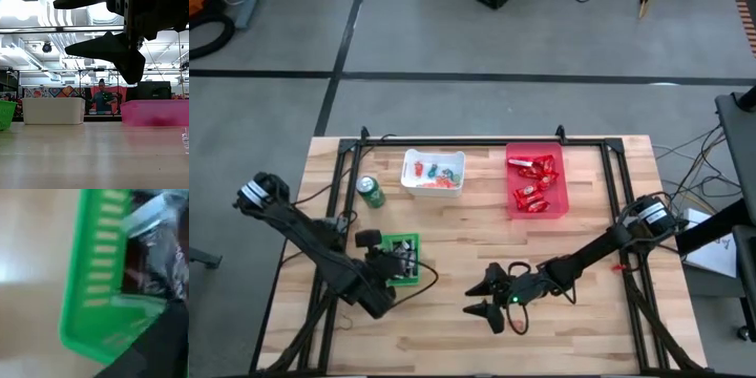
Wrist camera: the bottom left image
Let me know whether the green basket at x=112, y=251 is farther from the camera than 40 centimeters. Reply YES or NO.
NO.
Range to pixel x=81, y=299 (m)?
0.183 meters.
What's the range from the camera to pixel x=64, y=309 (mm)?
181 millimeters.
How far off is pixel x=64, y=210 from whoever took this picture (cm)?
25.3 centimeters.
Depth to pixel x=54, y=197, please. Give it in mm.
257 millimeters.
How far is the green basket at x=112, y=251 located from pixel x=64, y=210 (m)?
0.078 meters.
